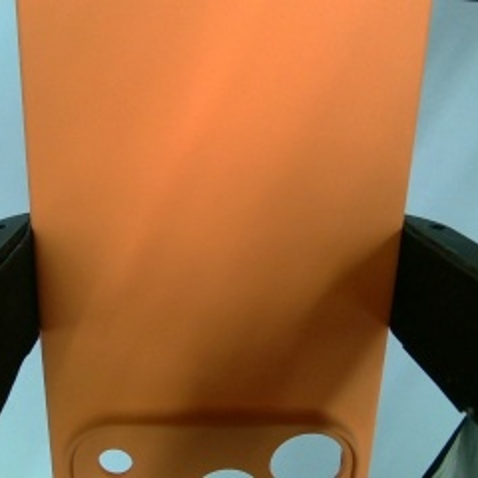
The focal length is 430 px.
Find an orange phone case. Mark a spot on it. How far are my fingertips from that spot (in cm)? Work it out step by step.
Where the fingertips would meet: at (223, 247), depth ≈ 11.2 cm
Orange phone case: at (222, 110), depth ≈ 7.6 cm
Forward = object depth - fingertip depth = 7.6 - 11.2 = -3.6 cm
Right of the fingertips ≈ -0.3 cm
Down from the fingertips ≈ -2.5 cm
Total distance = √(forward² + right² + down²) = √((-3.6)² + (-0.3)² + (-2.5)²) = 4.4 cm
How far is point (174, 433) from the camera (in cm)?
9.2
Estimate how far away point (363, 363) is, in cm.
8.9
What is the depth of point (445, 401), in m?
0.240
